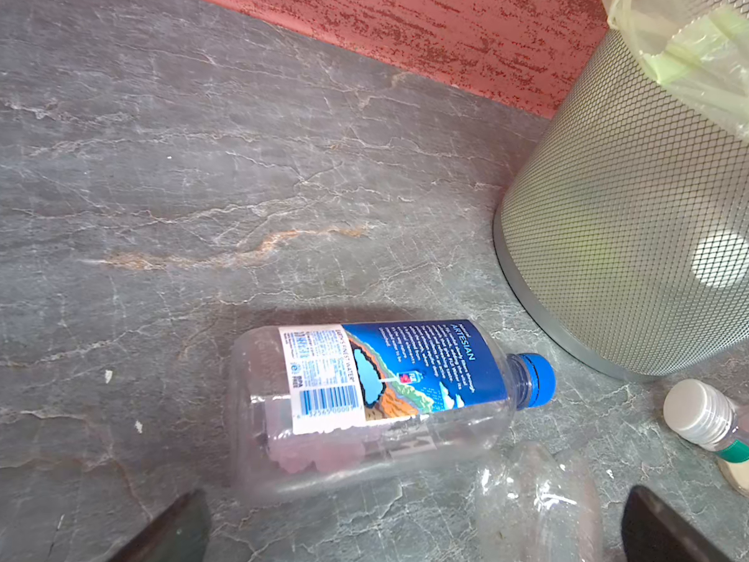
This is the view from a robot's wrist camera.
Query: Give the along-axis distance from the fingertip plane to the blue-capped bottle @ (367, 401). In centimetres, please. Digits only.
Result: 7
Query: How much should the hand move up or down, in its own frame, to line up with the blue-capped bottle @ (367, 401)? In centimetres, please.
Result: down: 4
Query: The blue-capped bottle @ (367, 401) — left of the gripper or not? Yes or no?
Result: yes
